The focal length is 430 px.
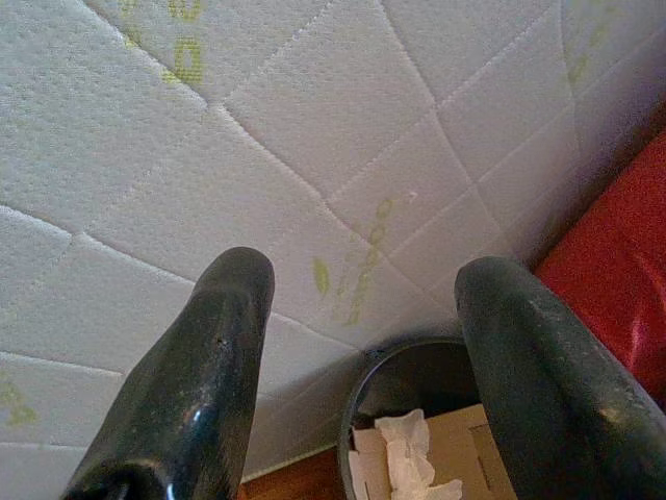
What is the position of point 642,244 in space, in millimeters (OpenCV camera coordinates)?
(283, -7, 392)

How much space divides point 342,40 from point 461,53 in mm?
94

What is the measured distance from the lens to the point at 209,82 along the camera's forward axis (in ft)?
0.784

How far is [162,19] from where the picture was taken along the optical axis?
0.210 m

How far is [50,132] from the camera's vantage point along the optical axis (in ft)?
0.728

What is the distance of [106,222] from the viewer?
268mm

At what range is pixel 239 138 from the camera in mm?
268

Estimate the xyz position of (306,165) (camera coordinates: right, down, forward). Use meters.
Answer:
(-0.022, -0.061, 0.303)

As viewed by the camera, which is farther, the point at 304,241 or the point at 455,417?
the point at 455,417

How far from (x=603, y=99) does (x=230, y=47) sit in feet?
1.136

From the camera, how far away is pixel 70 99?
216mm

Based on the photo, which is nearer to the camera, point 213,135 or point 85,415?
point 213,135

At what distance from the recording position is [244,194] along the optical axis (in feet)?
0.976

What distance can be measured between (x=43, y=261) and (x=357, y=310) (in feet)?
0.934

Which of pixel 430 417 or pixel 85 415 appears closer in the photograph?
pixel 85 415

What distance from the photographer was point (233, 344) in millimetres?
67

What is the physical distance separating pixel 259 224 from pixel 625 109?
1.237 ft
